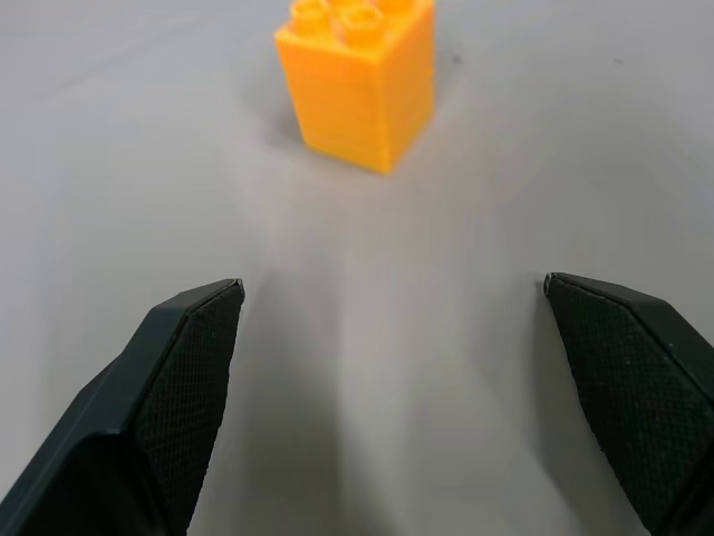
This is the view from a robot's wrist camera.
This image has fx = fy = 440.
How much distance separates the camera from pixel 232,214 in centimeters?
Around 13 cm.
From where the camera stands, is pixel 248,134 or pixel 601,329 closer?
Pixel 601,329.
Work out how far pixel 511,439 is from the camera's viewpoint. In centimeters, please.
Around 9 cm.
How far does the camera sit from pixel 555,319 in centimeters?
Around 10 cm.
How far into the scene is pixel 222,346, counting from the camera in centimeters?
Around 9 cm.
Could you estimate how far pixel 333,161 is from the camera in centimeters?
Around 13 cm.
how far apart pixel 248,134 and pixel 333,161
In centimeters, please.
Around 3 cm.
